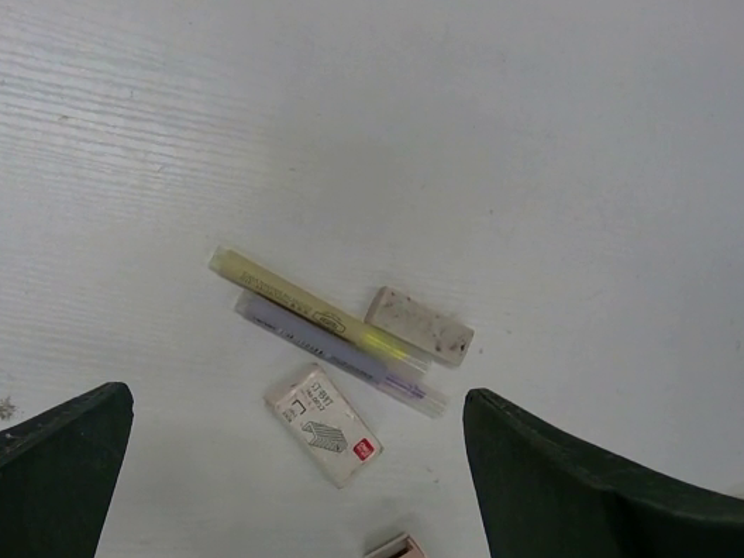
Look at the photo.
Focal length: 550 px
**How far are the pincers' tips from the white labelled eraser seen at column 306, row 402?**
10.8 cm

